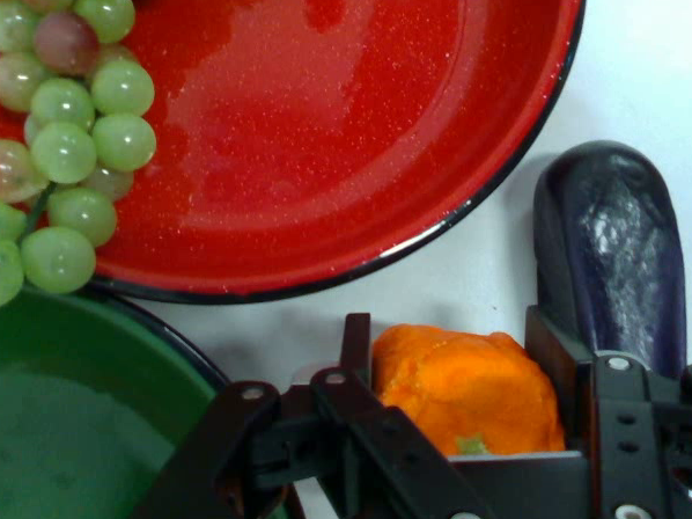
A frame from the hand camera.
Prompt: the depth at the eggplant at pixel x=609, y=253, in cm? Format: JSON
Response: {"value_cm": 21.5}

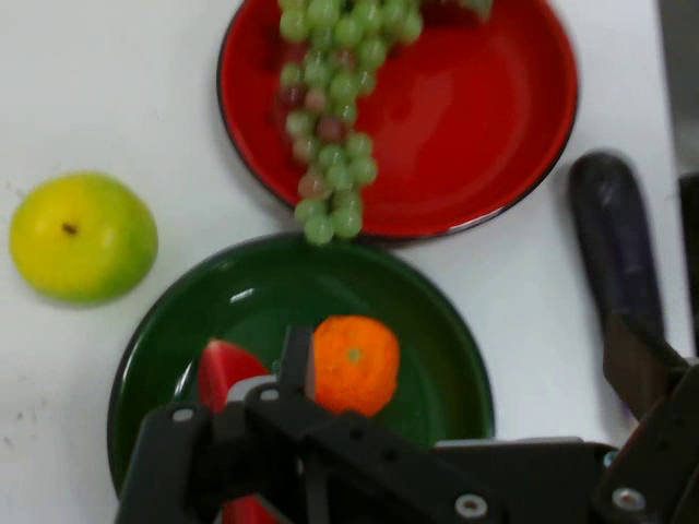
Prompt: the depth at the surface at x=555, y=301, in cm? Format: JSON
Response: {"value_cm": 42.8}

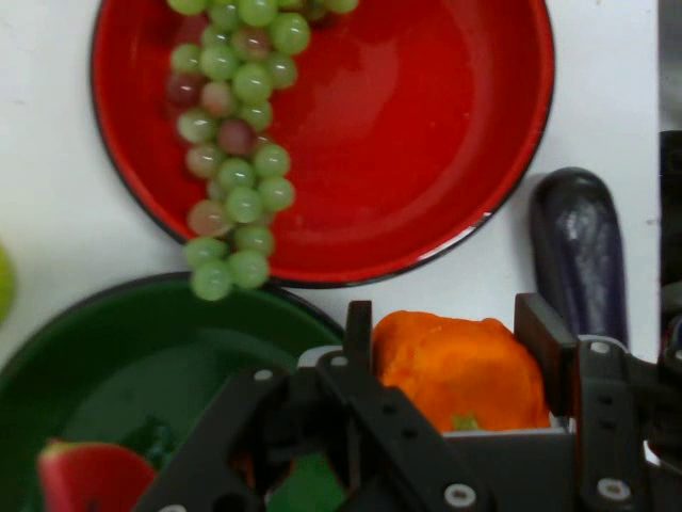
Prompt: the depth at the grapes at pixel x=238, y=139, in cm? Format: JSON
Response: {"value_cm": 31.8}

